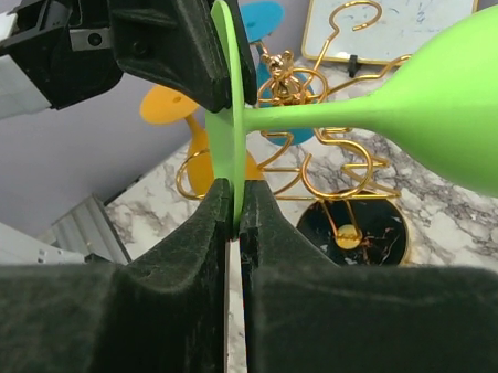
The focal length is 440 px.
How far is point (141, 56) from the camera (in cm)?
18.8
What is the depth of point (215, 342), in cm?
6.7
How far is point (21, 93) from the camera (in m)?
0.293
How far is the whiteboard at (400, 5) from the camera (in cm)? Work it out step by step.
Actual size ≈ 29.8 cm
Edge pixels: (308, 11), (478, 1)
Size in the image = √((478 − 308)² + (11 − 1)²) = 170 px
Depth = focal length × actual size / size in the image = 440 × 29.8 / 170 = 77.1 cm
